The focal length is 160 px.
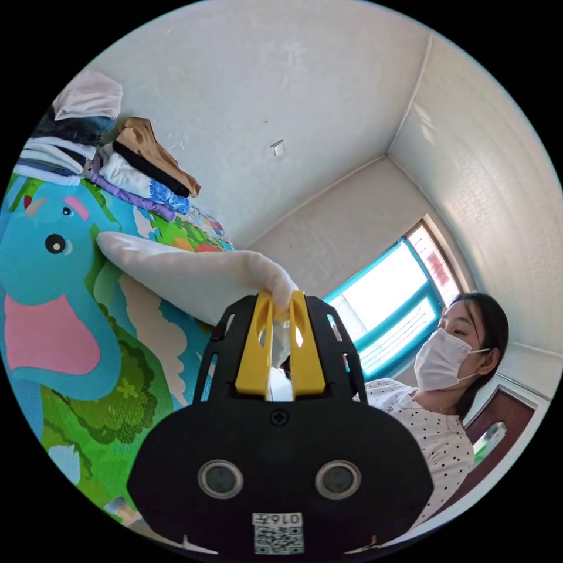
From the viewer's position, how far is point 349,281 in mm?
2122

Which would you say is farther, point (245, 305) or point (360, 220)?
point (360, 220)

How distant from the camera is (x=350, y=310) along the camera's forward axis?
2.315 metres

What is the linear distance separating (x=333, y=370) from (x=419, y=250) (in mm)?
2973

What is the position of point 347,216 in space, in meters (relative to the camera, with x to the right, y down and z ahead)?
(0.890, -0.989, 2.082)

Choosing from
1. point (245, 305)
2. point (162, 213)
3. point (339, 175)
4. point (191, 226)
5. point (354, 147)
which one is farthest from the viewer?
point (339, 175)

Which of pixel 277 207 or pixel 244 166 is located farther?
pixel 277 207

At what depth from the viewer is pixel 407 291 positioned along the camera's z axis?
2143 millimetres

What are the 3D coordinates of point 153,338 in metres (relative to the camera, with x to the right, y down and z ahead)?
(-0.262, 0.102, 0.263)

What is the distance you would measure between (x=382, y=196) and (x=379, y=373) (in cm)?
279.0

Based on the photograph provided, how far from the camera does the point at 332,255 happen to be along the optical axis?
2127mm

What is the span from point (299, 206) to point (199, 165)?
1616 millimetres

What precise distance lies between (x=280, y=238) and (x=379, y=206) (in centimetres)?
152.2

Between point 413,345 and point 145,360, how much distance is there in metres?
3.230

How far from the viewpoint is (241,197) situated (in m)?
1.362

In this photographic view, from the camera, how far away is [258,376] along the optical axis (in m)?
0.065

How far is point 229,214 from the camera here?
57.97 inches

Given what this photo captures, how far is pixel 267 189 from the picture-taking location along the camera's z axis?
4.783 feet

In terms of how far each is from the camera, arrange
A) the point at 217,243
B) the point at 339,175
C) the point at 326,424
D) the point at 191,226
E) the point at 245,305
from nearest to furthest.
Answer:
the point at 326,424 → the point at 245,305 → the point at 191,226 → the point at 217,243 → the point at 339,175

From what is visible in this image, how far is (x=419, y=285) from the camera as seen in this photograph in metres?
2.095

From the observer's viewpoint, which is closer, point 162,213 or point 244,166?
point 162,213

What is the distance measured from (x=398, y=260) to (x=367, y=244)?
651 millimetres

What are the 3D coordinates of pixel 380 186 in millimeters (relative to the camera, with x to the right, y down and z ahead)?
(1469, -1520, 1960)
